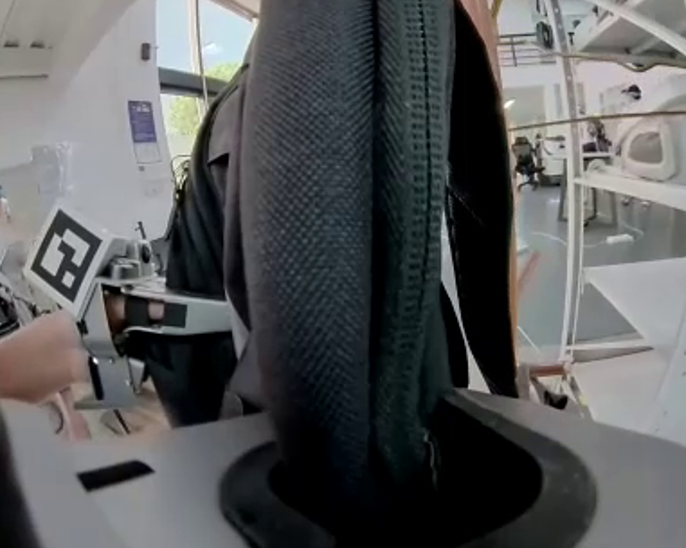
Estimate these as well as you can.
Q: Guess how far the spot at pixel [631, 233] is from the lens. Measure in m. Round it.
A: approximately 1.55 m
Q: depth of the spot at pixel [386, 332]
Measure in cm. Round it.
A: approximately 6 cm
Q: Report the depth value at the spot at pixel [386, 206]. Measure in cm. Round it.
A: approximately 6 cm
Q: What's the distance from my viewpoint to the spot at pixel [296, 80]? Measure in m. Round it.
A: approximately 0.05 m
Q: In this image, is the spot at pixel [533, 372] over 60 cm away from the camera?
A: no
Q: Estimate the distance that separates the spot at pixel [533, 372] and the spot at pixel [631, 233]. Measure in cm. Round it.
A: approximately 267 cm
